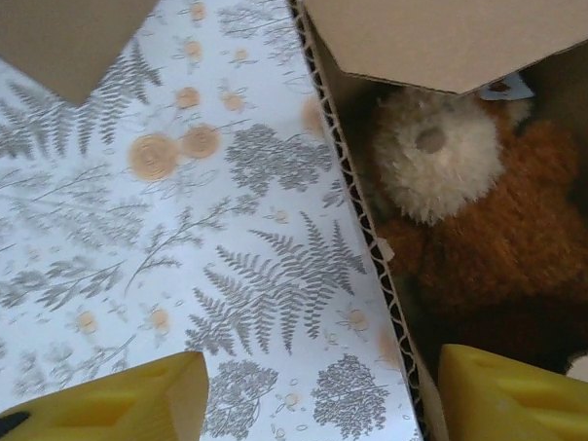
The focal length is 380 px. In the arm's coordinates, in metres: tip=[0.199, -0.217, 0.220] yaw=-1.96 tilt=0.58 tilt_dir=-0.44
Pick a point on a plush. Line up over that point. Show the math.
Plush: at (489, 235)
Going straight down, the gripper lands at: (308, 304)
Gap right in the image ≈ 0.099 m
Gap up in the image ≈ 0.044 m
Image right, in the arm's axes = (cos(yaw), sin(yaw)) = (cos(-1.96), sin(-1.96)) = (-0.379, -0.925)
Image up, in the arm's axes = (-sin(yaw), cos(yaw)) = (0.925, -0.379)
Move = gap right × image right + gap up × image up = 0.099 × (-0.379, -0.925) + 0.044 × (0.925, -0.379) = (0.003, -0.108) m
Target = tip + move = (0.199, -0.217) + (0.003, -0.108) = (0.202, -0.325) m
Distance to move = √(0.003² + (-0.108)²) = 0.108 m
Lined up before moving (within 0.02 m)? 0.108 ≥ 0.02, so no
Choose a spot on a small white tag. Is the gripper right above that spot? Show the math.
Small white tag: at (510, 89)
Going straight down, the gripper lands at: (308, 304)
Gap right in the image ≈ 0.123 m
Gap up in the image ≈ 0.134 m
Image right, in the arm's axes = (cos(yaw), sin(yaw)) = (cos(-1.96), sin(-1.96)) = (-0.379, -0.925)
Image up, in the arm's axes = (-sin(yaw), cos(yaw)) = (0.925, -0.379)
Move = gap right × image right + gap up × image up = 0.123 × (-0.379, -0.925) + 0.134 × (0.925, -0.379) = (0.077, -0.165) m
Target = tip + move = (0.199, -0.217) + (0.077, -0.165) = (0.276, -0.382) m
Distance to move = √(0.077² + (-0.165)²) = 0.182 m
Lined up (within 0.02 m)? 0.182 ≥ 0.02, so no
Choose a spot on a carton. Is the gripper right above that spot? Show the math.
Carton: at (368, 43)
Going straight down, the gripper lands at: (308, 304)
Gap right in the image ≈ 0.022 m
Gap up in the image ≈ 0.112 m
Image right, in the arm's axes = (cos(yaw), sin(yaw)) = (cos(-1.96), sin(-1.96)) = (-0.379, -0.925)
Image up, in the arm's axes = (-sin(yaw), cos(yaw)) = (0.925, -0.379)
Move = gap right × image right + gap up × image up = 0.022 × (-0.379, -0.925) + 0.112 × (0.925, -0.379) = (0.095, -0.063) m
Target = tip + move = (0.199, -0.217) + (0.095, -0.063) = (0.294, -0.280) m
Distance to move = √(0.095² + (-0.063)²) = 0.114 m
Lined up (within 0.02 m)? 0.114 ≥ 0.02, so no
